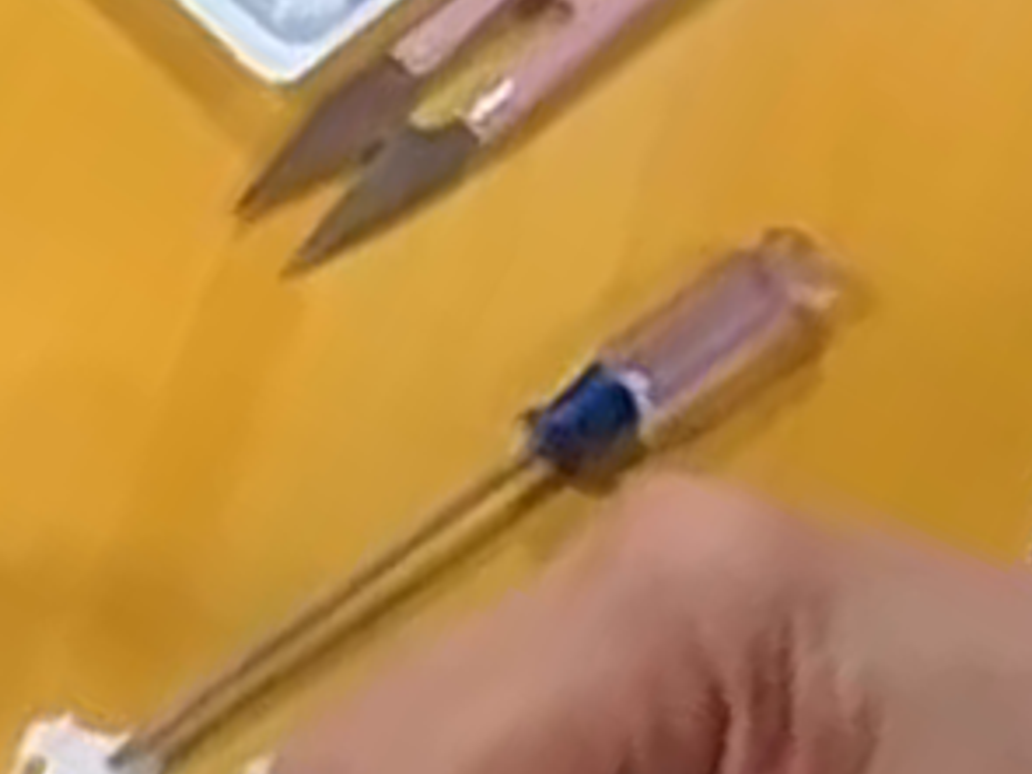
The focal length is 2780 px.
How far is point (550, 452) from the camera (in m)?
0.405
